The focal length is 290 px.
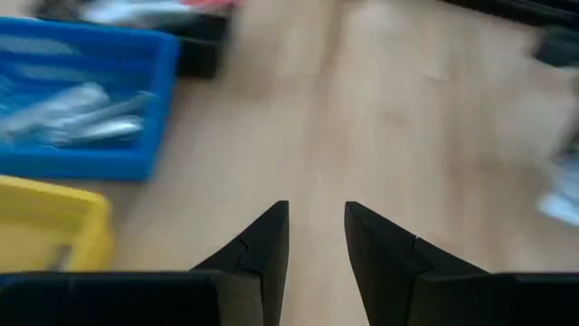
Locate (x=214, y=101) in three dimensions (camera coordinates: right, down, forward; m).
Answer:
(-0.072, -0.060, 0.273)

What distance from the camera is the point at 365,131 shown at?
27.9cm

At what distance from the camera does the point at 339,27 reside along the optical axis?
353mm

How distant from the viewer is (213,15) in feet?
0.863

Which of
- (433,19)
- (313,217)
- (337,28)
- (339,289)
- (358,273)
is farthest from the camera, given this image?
(433,19)

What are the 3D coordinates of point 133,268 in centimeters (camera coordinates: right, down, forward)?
(-10.6, 6.8, 19.4)

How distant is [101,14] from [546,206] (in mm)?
423

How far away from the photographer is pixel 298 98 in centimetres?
28.8

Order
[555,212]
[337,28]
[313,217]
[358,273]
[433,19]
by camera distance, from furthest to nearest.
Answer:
[433,19], [337,28], [555,212], [313,217], [358,273]

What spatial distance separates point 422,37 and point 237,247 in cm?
38.9

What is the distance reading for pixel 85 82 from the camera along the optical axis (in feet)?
0.832

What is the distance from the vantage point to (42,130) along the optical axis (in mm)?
222

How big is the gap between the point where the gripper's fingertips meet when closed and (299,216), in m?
0.120

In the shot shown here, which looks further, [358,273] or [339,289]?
[339,289]

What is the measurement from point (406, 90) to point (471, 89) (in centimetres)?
8.3

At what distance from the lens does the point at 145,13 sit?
0.244 m

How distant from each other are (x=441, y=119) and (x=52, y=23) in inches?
13.67

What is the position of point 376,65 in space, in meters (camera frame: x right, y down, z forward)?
(0.095, -0.112, 0.328)

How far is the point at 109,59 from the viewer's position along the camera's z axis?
0.783 feet

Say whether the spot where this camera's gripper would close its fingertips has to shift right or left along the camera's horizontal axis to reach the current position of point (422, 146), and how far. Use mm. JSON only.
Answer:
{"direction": "right", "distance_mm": 115}

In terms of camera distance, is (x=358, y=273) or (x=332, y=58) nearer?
(x=358, y=273)

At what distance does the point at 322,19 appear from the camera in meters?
0.356

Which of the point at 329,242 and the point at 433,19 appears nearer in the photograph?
the point at 329,242

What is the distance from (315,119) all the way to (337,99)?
37 millimetres

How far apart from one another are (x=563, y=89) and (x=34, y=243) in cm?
54.6

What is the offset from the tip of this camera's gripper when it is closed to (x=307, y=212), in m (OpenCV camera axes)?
(0.002, 0.017, 0.122)

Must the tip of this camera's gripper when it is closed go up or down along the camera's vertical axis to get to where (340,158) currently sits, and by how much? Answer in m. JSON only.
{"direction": "up", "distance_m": 0.025}
